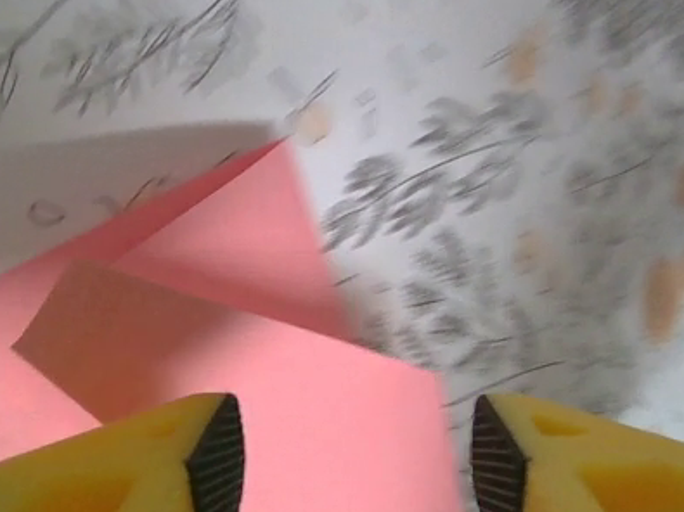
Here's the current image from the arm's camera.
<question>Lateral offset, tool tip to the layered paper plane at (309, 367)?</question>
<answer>Left 0.011 m</answer>
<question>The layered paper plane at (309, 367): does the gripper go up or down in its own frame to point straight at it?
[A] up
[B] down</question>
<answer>[B]</answer>
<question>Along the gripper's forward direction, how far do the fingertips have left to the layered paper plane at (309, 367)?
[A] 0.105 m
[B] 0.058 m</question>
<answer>[B]</answer>
